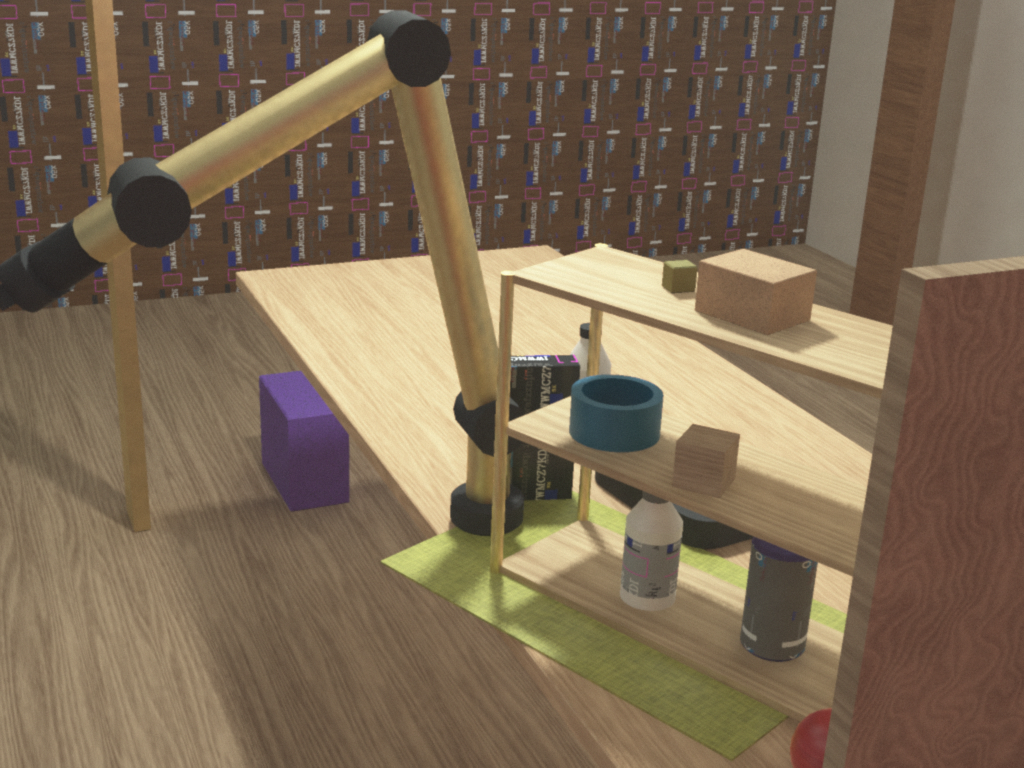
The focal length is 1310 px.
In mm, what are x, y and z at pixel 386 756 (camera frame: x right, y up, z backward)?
(-212, -629, -2210)

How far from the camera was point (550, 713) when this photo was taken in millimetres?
2338

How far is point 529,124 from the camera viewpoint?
4.615 m

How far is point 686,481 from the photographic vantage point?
1278mm

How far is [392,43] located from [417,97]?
0.213 feet

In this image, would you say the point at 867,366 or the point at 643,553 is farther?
the point at 643,553

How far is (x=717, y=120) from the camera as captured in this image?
193.07 inches

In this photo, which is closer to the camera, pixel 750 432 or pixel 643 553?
pixel 643 553

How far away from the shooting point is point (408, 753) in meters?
2.220

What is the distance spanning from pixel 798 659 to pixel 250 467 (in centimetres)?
209.9

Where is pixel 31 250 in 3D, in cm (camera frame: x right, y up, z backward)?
(-45.4, 12.6, -123.7)

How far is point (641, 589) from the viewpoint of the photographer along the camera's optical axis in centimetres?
138.7

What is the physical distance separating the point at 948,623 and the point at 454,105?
3848 millimetres

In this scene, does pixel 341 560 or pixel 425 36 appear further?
pixel 341 560

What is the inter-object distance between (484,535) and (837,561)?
0.501 meters

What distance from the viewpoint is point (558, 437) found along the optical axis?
138.5 cm

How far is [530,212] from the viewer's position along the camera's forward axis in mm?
4744
